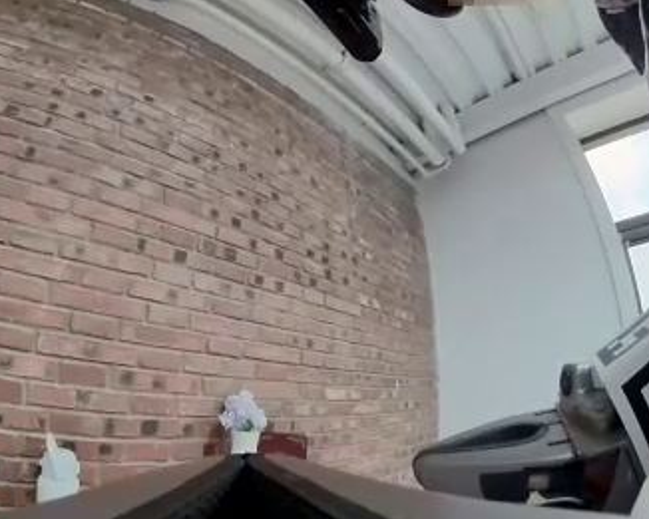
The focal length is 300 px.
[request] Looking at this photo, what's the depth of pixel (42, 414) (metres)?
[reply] The camera is 0.385 m from pixel (42, 414).
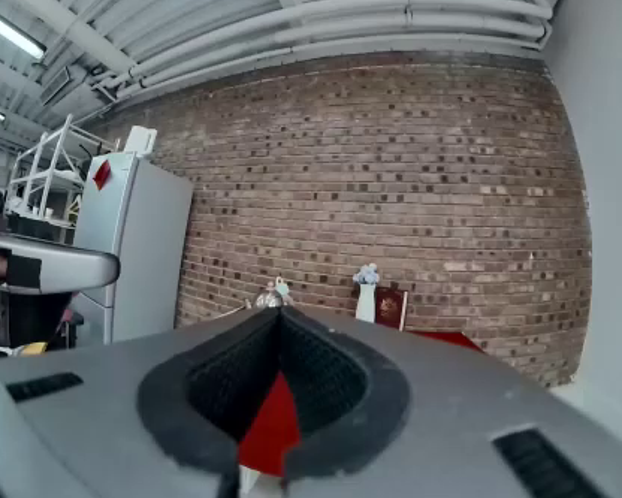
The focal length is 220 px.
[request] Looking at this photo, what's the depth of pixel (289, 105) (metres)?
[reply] The camera is 1.334 m from pixel (289, 105).
